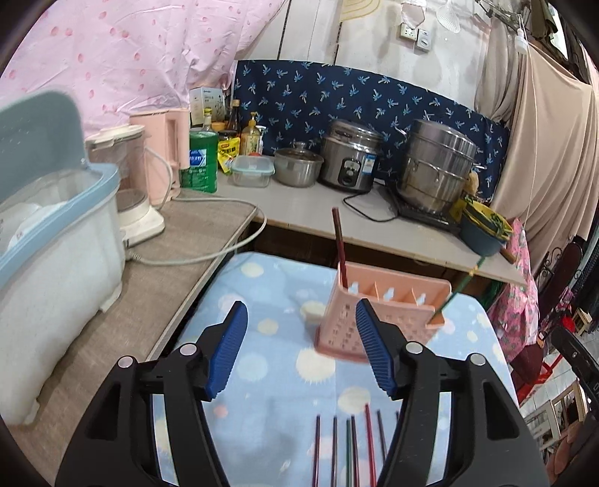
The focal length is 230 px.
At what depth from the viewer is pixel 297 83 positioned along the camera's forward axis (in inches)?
34.83

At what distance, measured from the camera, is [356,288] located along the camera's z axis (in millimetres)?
330

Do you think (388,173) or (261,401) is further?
(388,173)

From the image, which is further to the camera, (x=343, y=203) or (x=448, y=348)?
(x=343, y=203)

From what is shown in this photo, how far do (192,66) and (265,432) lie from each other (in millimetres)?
1067

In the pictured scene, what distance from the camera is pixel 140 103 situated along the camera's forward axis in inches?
17.75

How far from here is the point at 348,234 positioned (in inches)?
23.75

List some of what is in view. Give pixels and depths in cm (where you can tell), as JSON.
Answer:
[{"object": "green chopstick", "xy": [455, 292], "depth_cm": 29.7}, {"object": "pink utensil holder", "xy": [404, 315], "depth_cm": 26.8}, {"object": "dark red chopstick", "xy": [339, 244], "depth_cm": 29.8}, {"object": "loose chopsticks", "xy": [355, 448]}, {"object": "spotted blue cloth", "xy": [270, 375], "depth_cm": 29.5}]

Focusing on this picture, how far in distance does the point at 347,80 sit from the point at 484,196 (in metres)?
0.87

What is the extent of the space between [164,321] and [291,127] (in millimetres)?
1034

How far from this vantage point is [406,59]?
794 millimetres

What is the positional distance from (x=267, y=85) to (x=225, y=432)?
4.011 feet

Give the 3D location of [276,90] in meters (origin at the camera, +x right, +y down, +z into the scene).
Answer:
(-0.116, -0.725, 0.921)

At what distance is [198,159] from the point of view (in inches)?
22.47

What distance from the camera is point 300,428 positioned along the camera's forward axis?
231 mm

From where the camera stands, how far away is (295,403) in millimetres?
263

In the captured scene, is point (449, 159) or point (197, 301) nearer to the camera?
point (197, 301)

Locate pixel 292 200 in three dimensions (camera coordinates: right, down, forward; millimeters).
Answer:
(-24, -134, 719)
